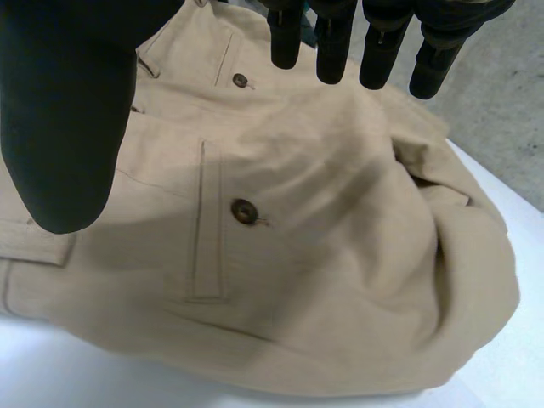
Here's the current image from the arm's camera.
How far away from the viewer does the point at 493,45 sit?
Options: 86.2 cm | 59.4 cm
59.4 cm
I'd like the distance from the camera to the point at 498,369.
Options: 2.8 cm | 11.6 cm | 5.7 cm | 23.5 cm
23.5 cm
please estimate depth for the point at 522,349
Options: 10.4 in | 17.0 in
10.4 in
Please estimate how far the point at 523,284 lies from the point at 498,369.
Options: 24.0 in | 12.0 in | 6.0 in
6.0 in
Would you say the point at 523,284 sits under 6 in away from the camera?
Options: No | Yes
No
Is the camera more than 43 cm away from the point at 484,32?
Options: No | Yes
Yes
